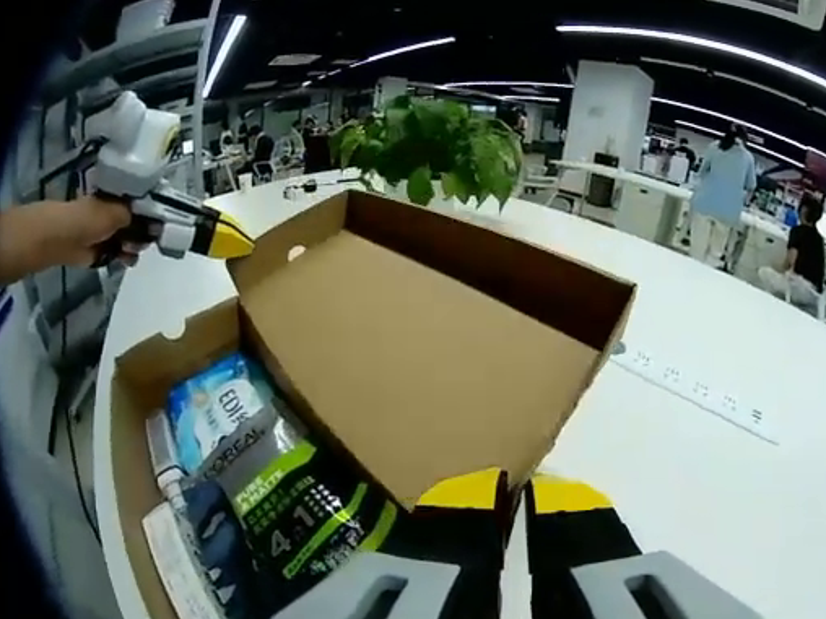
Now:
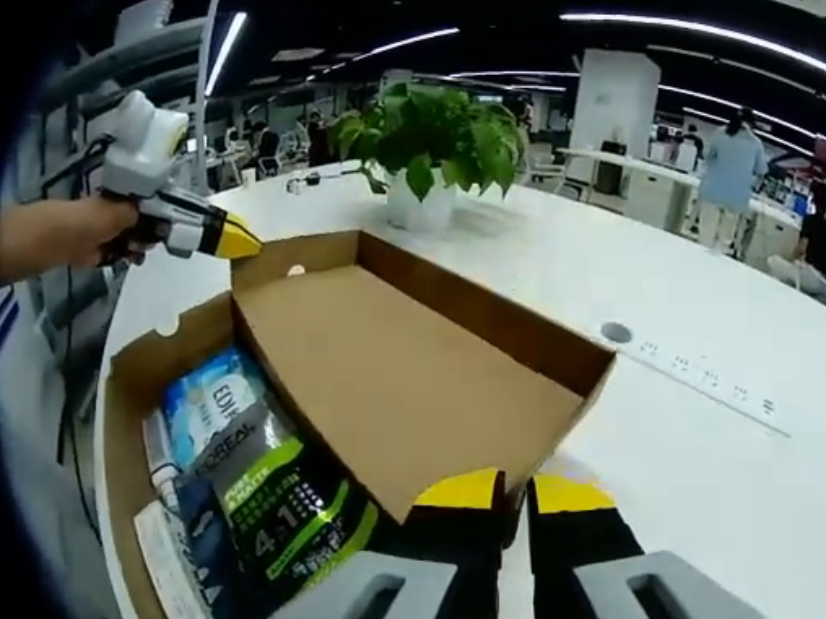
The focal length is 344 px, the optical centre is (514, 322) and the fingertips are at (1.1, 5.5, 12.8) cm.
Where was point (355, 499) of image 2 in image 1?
[373, 497]
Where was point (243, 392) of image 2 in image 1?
[250, 397]
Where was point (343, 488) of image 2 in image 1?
[361, 488]
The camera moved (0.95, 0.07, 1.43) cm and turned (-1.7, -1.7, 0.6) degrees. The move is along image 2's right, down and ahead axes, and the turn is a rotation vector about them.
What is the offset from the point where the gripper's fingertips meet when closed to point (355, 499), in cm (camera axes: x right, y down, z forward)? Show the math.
Match in image 1: (373, 497)
Lens distortion: too large to triangulate
Estimated depth ≈ 13.1 cm
Right of the camera ≈ -7.3 cm
Down from the camera ≈ 8.2 cm
From the fingertips = (right, down, depth) - fingertips = (-7.3, 8.2, 13.1) - (1.1, 5.5, 12.8) = (-8.4, 2.7, 0.3) cm
Would closing now pinch that exact spot? no
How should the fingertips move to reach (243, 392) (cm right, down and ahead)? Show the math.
Match in image 1: (250, 397)
Lens distortion: too large to triangulate
Estimated depth ≈ 21.2 cm
Right of the camera ≈ -22.1 cm
Down from the camera ≈ 5.8 cm
From the fingertips = (right, down, depth) - fingertips = (-22.1, 5.8, 21.2) - (1.1, 5.5, 12.8) = (-23.2, 0.3, 8.4) cm
Would closing now pinch that exact spot? no
